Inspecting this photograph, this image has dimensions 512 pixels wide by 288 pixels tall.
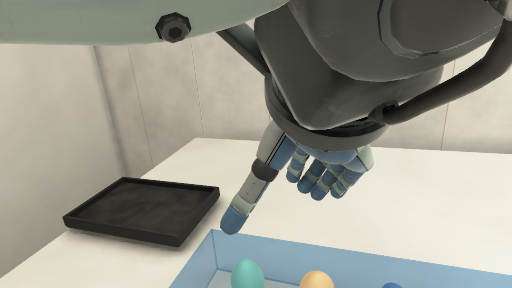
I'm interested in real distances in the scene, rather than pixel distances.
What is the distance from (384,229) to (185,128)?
3.101 feet

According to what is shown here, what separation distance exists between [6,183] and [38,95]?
12.79 inches

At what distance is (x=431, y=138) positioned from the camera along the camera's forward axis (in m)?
1.050

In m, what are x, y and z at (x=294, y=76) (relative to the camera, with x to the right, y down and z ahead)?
(0.014, -0.024, 0.111)

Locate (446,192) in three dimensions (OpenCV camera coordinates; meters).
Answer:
(0.465, 0.118, 0.755)

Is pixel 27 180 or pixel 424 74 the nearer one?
pixel 424 74

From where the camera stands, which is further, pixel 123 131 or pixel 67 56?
pixel 123 131

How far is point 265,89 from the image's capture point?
145 millimetres

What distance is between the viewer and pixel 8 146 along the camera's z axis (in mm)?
1040

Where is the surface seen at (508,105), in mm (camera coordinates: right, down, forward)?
(772, -118, 946)

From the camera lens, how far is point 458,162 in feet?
2.946

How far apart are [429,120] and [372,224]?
21.89 inches

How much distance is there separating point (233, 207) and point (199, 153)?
35.54 inches

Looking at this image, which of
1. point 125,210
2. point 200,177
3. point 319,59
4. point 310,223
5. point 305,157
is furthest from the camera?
point 200,177

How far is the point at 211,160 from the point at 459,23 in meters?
0.989

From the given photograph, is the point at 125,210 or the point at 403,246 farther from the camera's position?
the point at 125,210

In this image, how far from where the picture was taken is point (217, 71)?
1206 mm

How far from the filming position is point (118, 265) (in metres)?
0.597

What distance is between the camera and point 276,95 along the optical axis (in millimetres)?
139

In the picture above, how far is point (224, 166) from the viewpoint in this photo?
98.3cm

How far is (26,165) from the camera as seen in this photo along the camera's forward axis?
110.0cm

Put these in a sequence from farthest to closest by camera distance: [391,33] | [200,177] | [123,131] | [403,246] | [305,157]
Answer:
[123,131]
[200,177]
[403,246]
[305,157]
[391,33]

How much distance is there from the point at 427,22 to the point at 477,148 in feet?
3.866
